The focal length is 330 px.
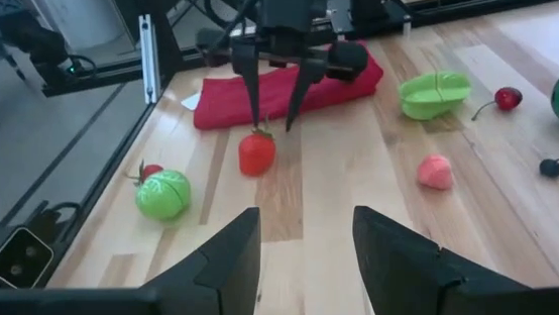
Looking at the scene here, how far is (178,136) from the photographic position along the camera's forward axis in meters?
0.43

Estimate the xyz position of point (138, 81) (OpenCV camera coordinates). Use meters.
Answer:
(-0.267, -0.144, 0.621)

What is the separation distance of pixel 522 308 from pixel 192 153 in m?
0.38

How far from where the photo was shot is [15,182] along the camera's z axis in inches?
77.63

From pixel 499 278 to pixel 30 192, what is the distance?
2.33m

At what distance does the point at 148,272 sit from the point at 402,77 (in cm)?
37.6

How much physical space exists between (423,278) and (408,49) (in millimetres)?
498

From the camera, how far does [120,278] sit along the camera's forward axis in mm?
273

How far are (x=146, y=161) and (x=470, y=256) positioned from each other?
35.1 centimetres

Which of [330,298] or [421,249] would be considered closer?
[421,249]

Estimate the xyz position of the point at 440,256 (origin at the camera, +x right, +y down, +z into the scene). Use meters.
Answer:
(0.034, 0.021, 0.070)

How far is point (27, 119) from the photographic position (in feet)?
8.77

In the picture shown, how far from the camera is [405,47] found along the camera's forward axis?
501 millimetres

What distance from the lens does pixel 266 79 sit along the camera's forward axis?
48.1 centimetres

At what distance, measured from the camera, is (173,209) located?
30.1 cm

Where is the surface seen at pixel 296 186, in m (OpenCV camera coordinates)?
(0.016, 0.028, 0.319)

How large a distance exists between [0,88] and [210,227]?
4.30 m

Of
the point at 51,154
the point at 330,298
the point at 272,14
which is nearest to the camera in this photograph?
the point at 330,298

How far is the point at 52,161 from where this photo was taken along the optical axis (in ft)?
6.81

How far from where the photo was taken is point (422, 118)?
0.35m

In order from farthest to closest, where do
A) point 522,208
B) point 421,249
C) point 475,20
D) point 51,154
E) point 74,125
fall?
point 74,125
point 51,154
point 475,20
point 522,208
point 421,249

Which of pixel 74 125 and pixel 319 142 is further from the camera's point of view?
pixel 74 125
